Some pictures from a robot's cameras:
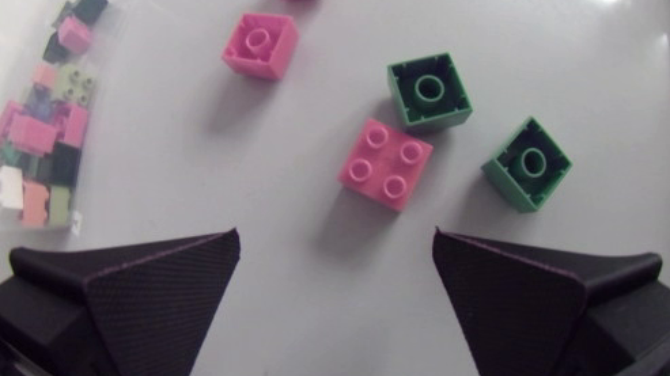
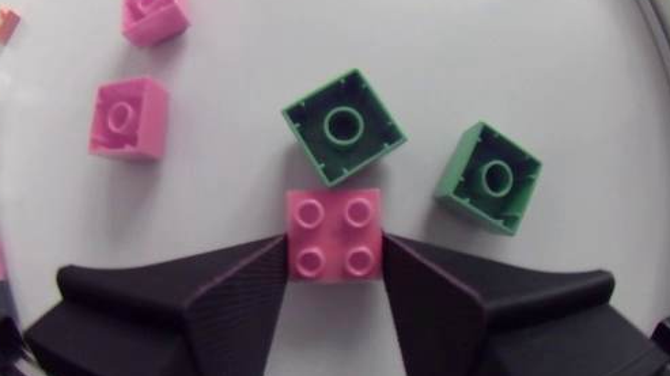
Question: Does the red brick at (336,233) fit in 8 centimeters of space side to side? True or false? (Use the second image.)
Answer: True.

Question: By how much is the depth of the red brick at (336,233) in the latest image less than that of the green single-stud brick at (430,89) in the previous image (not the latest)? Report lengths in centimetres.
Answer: 3.9 centimeters.

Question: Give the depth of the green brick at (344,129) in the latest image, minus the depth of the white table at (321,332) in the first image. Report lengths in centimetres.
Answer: -2.4 centimeters.

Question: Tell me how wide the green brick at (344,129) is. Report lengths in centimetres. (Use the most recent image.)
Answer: 3.2 centimeters.

